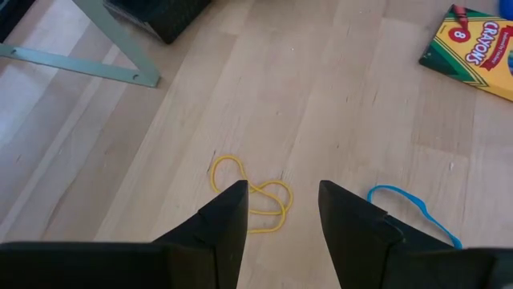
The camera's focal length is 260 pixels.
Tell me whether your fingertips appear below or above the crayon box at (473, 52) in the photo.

below

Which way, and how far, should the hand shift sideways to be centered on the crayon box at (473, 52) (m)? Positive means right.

0.181

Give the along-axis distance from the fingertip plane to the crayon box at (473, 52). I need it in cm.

14.9

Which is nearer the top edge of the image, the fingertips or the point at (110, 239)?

the fingertips

